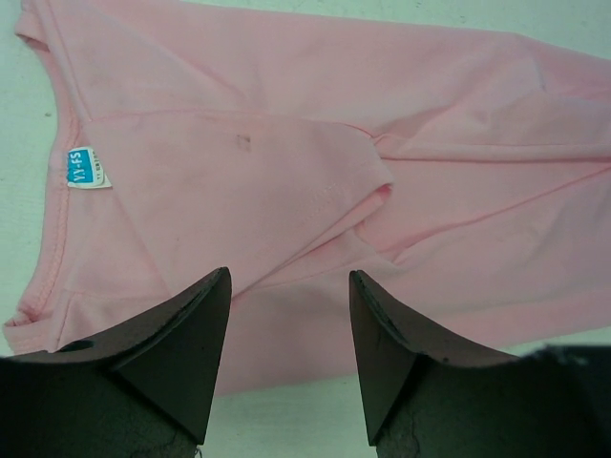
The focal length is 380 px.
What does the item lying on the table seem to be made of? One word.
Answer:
Fabric
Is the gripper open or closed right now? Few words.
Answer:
Open, jaws apart
What is the depth value of the collar label at (84,169)? Answer in a sentence.
Answer:
It's about 228 mm away.
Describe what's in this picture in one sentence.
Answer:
A partly folded pink garment with a small blue and white tag lies on a pale surface, with two black gripper fingers at the bottom of the view.
